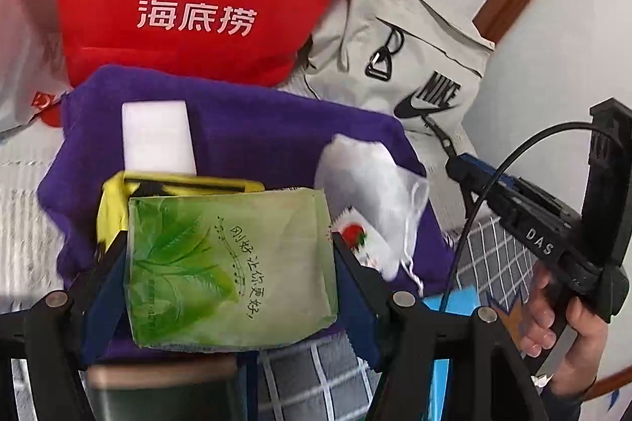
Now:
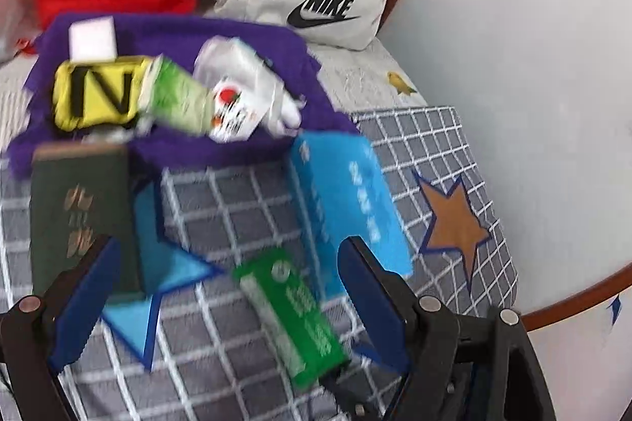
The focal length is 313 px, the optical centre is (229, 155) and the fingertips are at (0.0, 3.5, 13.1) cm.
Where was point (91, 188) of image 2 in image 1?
out of view
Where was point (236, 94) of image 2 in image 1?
[362, 235]
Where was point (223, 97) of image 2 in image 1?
[346, 237]
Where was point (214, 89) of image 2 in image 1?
[335, 225]
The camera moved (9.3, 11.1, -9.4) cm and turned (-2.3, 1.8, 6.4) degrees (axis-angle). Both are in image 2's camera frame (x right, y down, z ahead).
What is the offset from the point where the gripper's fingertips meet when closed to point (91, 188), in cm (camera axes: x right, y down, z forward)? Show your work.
Same point in image 1: out of view, so can't triangulate
Depth ≈ 20.7 cm
Right of the camera ≈ -9.8 cm
Down from the camera ≈ 2.3 cm
Offset = (right, down, depth) − fingertips = (-9.8, 2.3, 20.7) − (0.0, 3.5, 13.1) = (-9.8, -1.2, 7.6) cm
Would closing now pinch that exact spot? no
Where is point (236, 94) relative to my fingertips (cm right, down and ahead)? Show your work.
Same point in image 1: (362, 235)
Lens distortion: significant, but it mostly cancels in the depth
Corrected for the turn = (362, 235) rotated by (2.3, -1.8, -6.4) degrees = (357, 206)
Disparity in x = 357 − 236 = 121 px
Pixels from centre = 357 − 229 = 128 px
Depth = (focal length × move right − pixels from centre × move ahead) / disparity = (313 × 9.3 − 128 × (-9.4)) / 121 = (2910.9 − (-1203.2)) / 121 = 4114.1 / 121 = 34.0 cm
Right of the camera = (x − centre x) × depth / focal length = (236 − 229) × 34.0 / 313 = 0.8 cm
Down from the camera = (y − centre y) × depth / focal length = (94 − 155) × 34.0 / 313 = -6.6 cm
Offset = (right, down, depth) − fingertips = (0.8, -6.6, 34.0) − (0.0, 3.5, 13.1) = (0.8, -10.1, 20.9) cm
Would closing now pinch that exact spot? no
